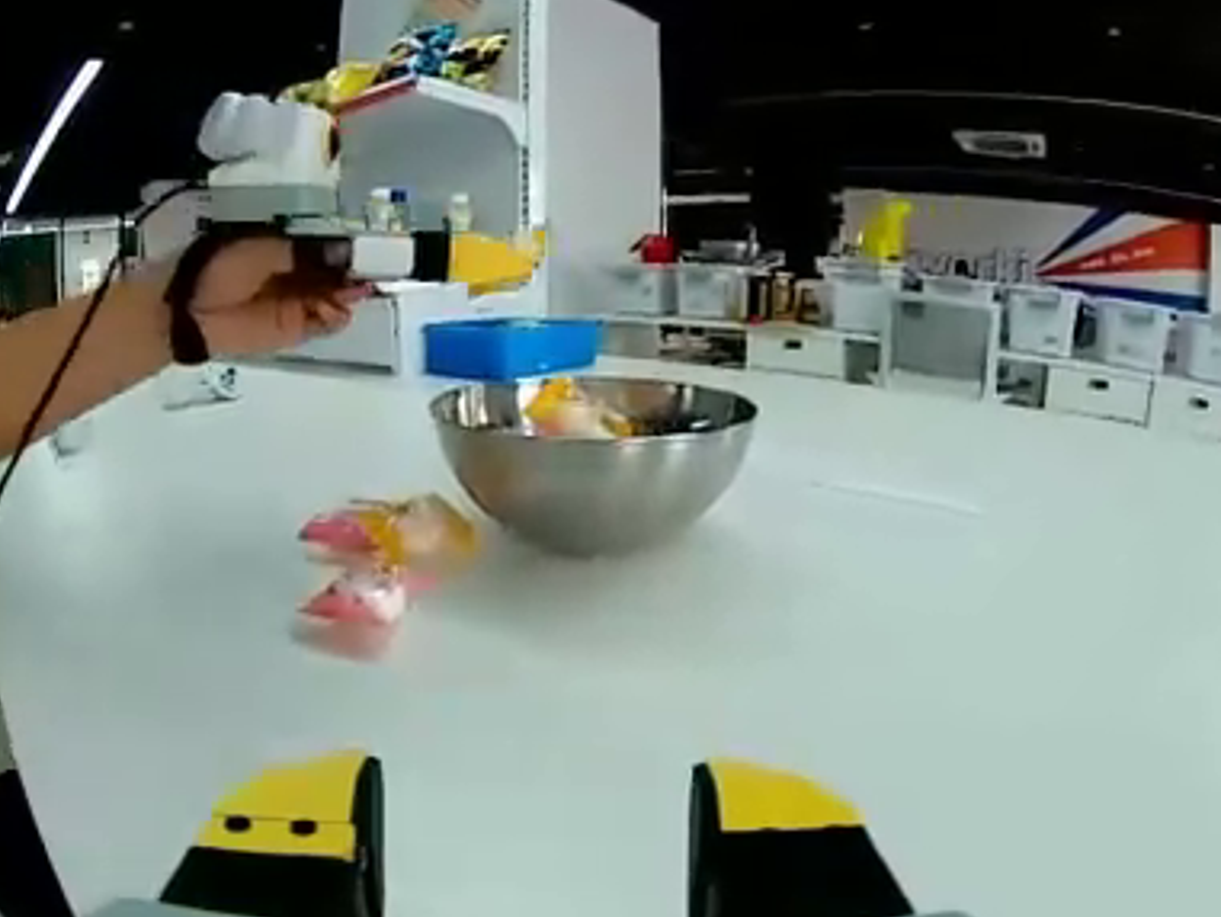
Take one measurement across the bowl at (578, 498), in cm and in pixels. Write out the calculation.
Physical span: about 15.6 cm
Opposite edges: (453, 468), (738, 468)
Span in pixels = 738 - 453 = 285 px
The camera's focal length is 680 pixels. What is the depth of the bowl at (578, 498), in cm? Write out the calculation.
Depth = focal length * physical span / span in pixels = 680 * 15.6 / 285 = 37.2 cm
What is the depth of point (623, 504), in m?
0.342
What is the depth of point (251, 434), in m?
0.728
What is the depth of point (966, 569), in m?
0.366
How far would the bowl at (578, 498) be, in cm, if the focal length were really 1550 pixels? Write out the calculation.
Depth = focal length * physical span / span in pixels = 1550 * 15.6 / 285 = 84.8 cm
